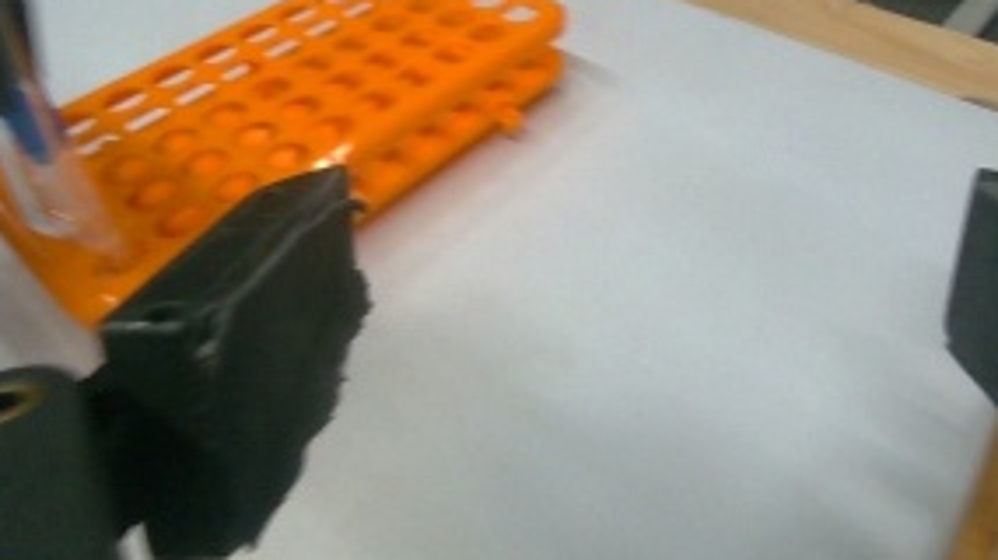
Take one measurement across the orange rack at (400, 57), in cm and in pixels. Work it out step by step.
True size ≈ 23.9 cm
Opposite edges: (21, 255), (548, 1)
Apparent size = √((548 - 21)² + (255 - 1)²) = 585 px
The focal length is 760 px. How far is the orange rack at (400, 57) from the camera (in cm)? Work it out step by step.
Depth = focal length × true size / apparent size = 760 × 23.9 / 585 = 31.0 cm
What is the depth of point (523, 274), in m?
0.310
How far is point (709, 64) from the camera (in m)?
0.416
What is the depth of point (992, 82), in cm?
43.1
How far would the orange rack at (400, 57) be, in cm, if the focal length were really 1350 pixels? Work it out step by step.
Depth = focal length × true size / apparent size = 1350 × 23.9 / 585 = 55.2 cm
